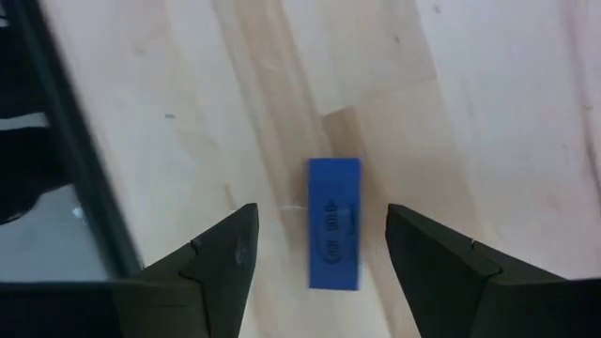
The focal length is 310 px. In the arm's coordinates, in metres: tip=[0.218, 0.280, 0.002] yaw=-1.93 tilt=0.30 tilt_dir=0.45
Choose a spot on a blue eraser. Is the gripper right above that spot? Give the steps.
Blue eraser: at (335, 236)
Spot straight below the gripper: (328, 218)
Gap right in the image ≈ 0.003 m
Gap up in the image ≈ -0.004 m
Image right, in the arm's axes = (cos(yaw), sin(yaw)) = (cos(-1.93), sin(-1.93)) = (-0.352, -0.936)
Image up, in the arm's axes = (-sin(yaw), cos(yaw)) = (0.936, -0.352)
Move = gap right × image right + gap up × image up = 0.003 × (-0.352, -0.936) + (-0.004) × (0.936, -0.352) = (-0.005, -0.001) m
New position = tip + move = (0.218, 0.280) + (-0.005, -0.001) = (0.213, 0.279) m
Length of the move = √((-0.005)² + (-0.001)²) = 0.005 m
Lined up (within 0.02 m)? 0.005 < 0.02, so yes
